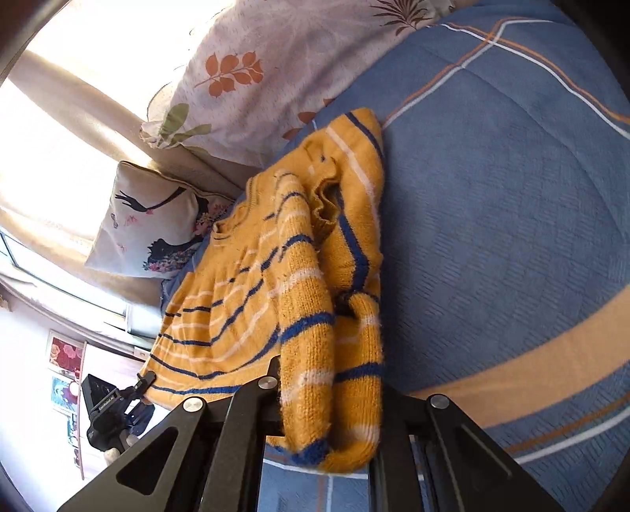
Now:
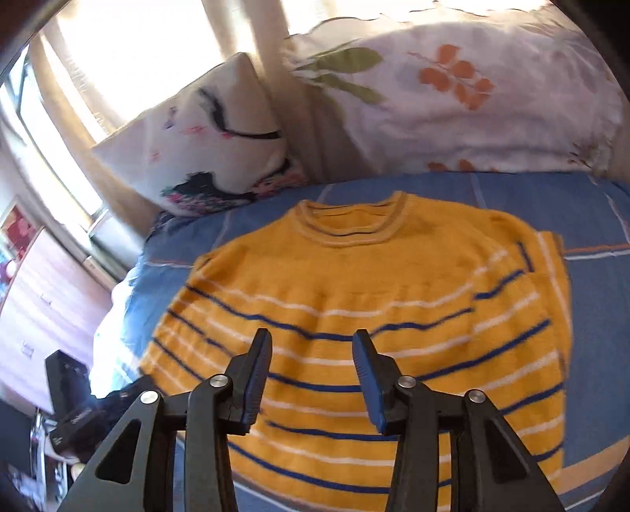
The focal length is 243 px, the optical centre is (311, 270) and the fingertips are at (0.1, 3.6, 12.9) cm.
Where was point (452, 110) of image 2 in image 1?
[250, 93]
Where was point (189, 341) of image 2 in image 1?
[167, 346]
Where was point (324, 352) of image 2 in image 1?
[214, 315]
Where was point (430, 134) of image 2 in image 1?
[258, 119]
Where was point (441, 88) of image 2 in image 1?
[229, 88]
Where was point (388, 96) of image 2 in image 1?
[209, 121]
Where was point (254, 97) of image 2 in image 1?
[146, 180]
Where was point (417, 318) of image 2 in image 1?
[247, 265]
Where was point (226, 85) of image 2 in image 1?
[124, 186]
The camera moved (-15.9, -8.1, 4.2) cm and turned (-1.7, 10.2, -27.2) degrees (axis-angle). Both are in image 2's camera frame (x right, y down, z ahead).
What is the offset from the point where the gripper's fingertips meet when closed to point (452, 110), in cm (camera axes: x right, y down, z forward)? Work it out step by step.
Match in image 1: (250, 93)
Lens distortion: too large to triangulate
Depth by eye ~ 18.9 cm
Right of the camera ~ 15.5 cm
Down from the camera ~ -17.7 cm
From the fingertips = (right, down, depth) - fingertips = (15.5, -17.7, 18.9) - (0.1, 3.6, 12.9) = (15.4, -21.3, 6.0) cm
Would closing now pinch that exact spot? no
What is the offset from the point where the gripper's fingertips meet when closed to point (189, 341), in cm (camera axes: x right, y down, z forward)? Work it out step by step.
Match in image 1: (167, 346)
Lens distortion: too large to triangulate
Depth by eye ~ 23.1 cm
Right of the camera ~ -13.1 cm
Down from the camera ~ 7.6 cm
From the fingertips = (right, down, depth) - fingertips = (-13.1, 7.6, 23.1) - (0.1, 3.6, 12.9) = (-13.2, 4.0, 10.2) cm
Would closing now pinch that exact spot? no
